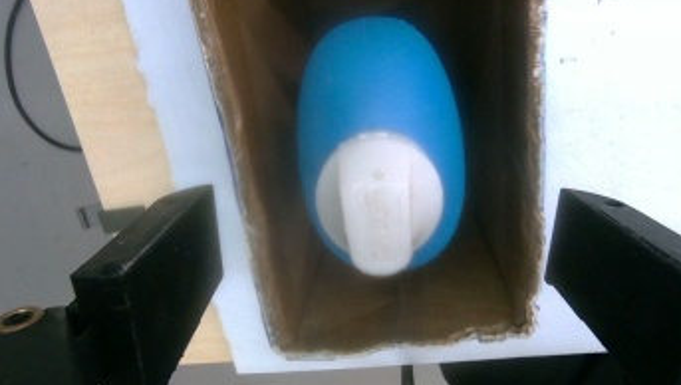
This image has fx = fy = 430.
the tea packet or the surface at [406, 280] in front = Tea packet not visible.
the surface at [334, 233] / the bottle at [388, 108] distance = 4 cm.
